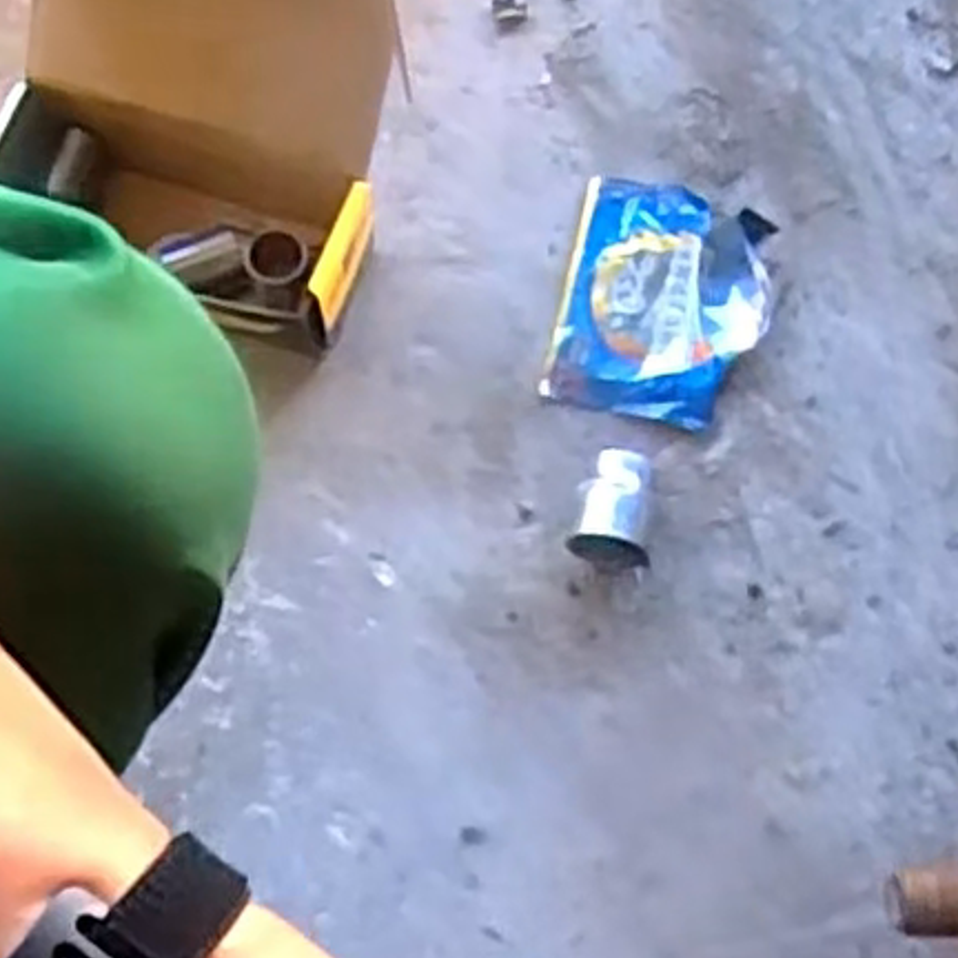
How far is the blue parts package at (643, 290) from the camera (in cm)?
69.7
